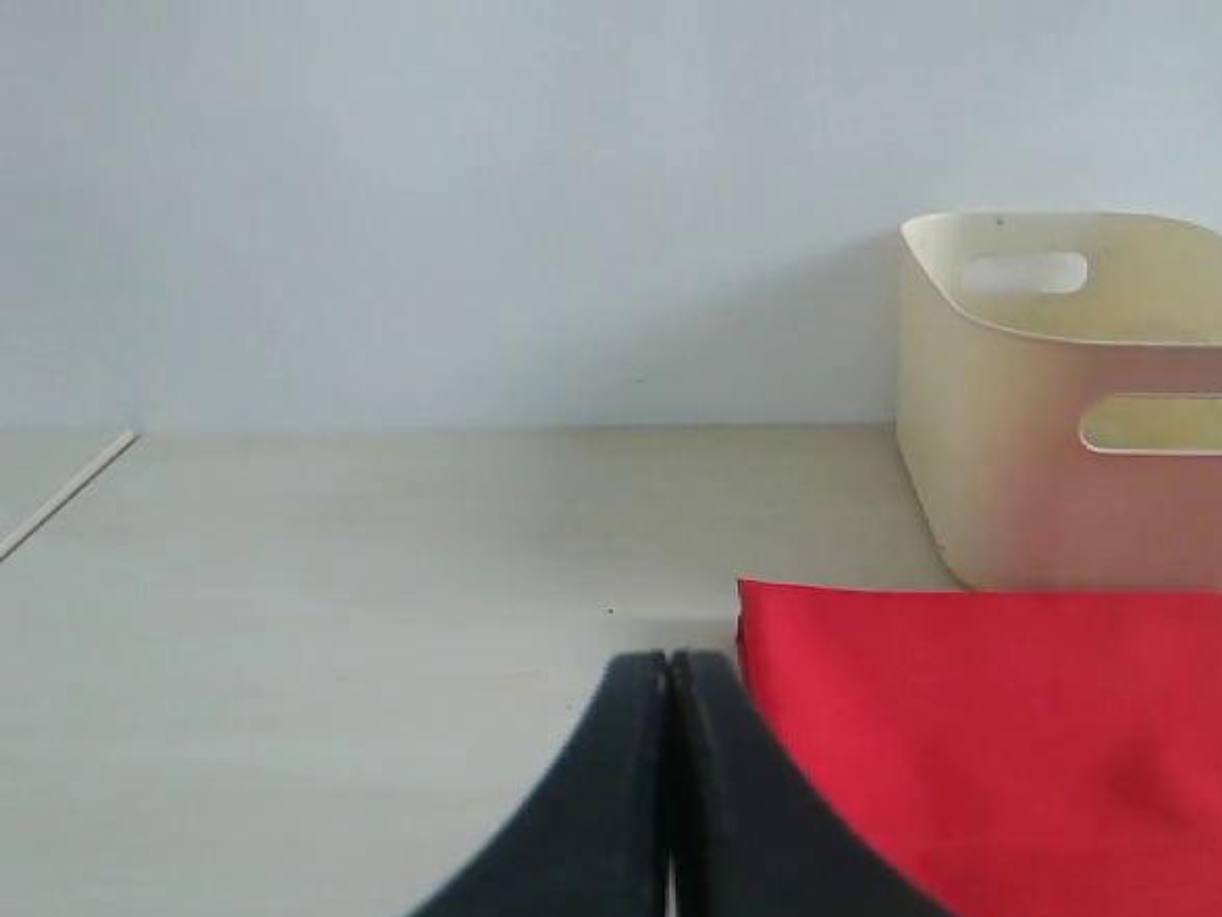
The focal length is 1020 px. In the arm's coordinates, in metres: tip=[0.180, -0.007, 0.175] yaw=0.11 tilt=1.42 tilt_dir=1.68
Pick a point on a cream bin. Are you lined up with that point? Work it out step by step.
Cream bin: pixel (1102, 396)
Going straight down, the gripper lands: below the picture
Gap right in the picture ≈ 0.190 m
Gap up in the picture ≈ 0.317 m
Picture right, in the arm's axes = (cos(yaw), sin(yaw)) = (cos(0.11), sin(0.11)) = (0.994, 0.110)
Picture up, in the arm's axes = (-sin(yaw), cos(yaw)) = (-0.110, 0.994)
Move = gap right * picture right + gap up * picture up = 0.190 * (0.994, 0.110) + 0.317 * (-0.110, 0.994) = (0.154, 0.336) m
Target = tip + move = (0.180, -0.007) + (0.154, 0.336) = (0.334, 0.329) m
Length of the move = sqrt(0.154^2 + 0.336^2) = 0.370 m
Lined up (within 0.02 m)? 0.370 >= 0.02, so no
